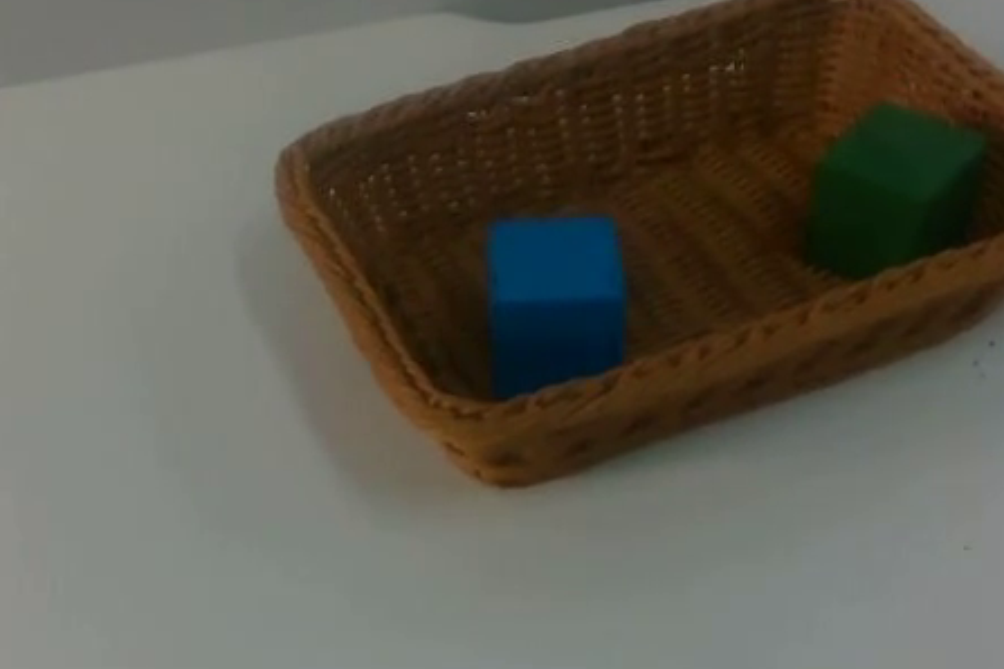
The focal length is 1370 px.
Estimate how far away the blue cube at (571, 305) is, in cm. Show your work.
Actual size ≈ 4.9 cm
Opposite edges: (491, 309), (626, 303)
Size in pixels = √((626 - 491)² + (309 - 303)²) = 135 px
Depth = focal length × actual size / size in pixels = 1370 × 4.9 / 135 = 49.7 cm
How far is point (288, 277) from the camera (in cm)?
61.2
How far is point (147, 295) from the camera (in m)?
0.609
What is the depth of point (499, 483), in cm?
52.0
